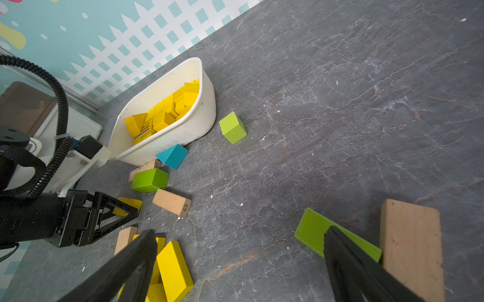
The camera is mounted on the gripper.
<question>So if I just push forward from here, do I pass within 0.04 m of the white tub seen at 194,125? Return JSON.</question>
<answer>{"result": false}</answer>
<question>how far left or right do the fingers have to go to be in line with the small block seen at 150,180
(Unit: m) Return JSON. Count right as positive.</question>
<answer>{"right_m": -0.154}</answer>
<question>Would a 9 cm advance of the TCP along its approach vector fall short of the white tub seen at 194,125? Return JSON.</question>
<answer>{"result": true}</answer>
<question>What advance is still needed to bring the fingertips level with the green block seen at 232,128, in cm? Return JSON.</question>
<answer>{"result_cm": 17.6}</answer>
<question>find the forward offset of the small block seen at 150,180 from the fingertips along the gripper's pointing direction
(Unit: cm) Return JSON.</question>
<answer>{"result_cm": 17.5}</answer>
